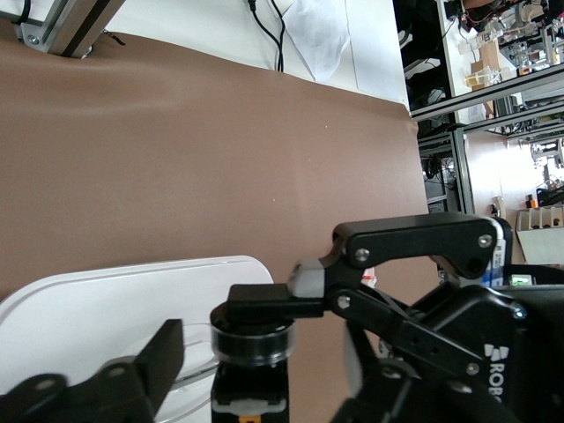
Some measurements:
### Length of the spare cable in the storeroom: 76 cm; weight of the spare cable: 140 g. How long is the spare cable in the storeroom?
76 cm

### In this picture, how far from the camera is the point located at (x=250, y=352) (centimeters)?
13.7

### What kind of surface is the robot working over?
It is working over a table with a smooth brown covering.

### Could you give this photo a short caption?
Robot gripper above a brown work table

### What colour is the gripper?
Mostly black

